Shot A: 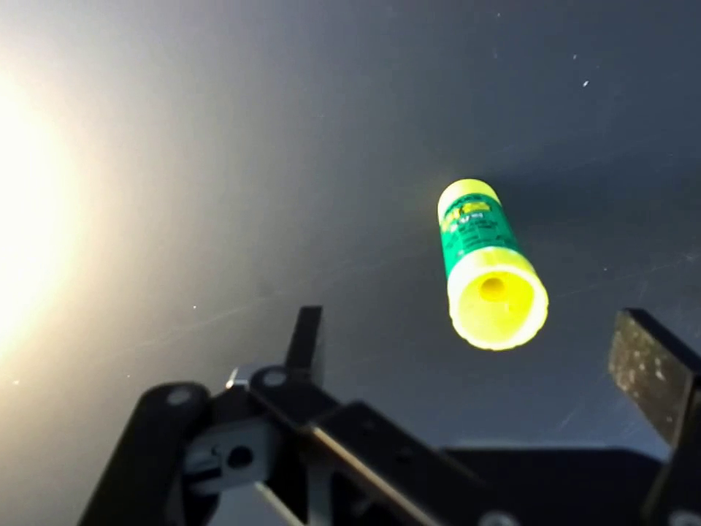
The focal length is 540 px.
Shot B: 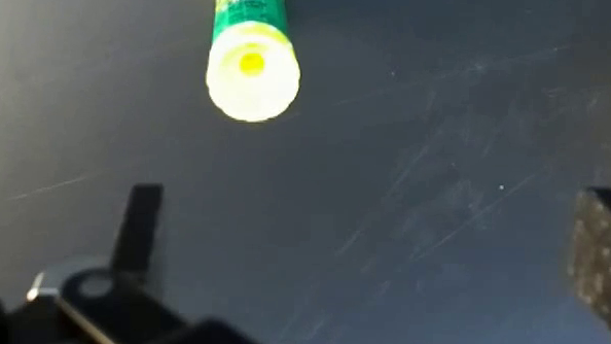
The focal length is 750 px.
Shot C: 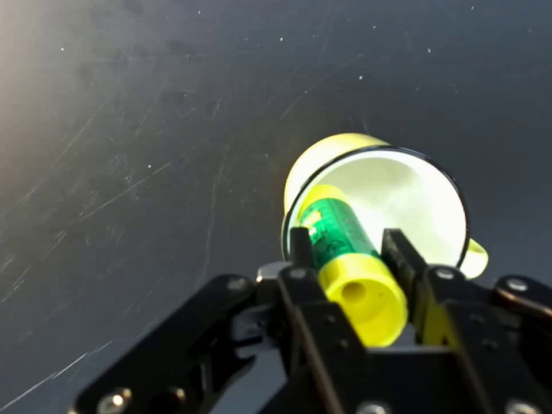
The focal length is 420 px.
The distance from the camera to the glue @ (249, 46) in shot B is 25.0 centimeters.
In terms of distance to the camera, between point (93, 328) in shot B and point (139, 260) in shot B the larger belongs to point (139, 260) in shot B.
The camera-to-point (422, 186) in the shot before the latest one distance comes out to 40.7 centimeters.
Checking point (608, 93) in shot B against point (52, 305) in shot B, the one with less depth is point (52, 305) in shot B.
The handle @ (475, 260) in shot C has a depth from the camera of 24.9 centimeters.
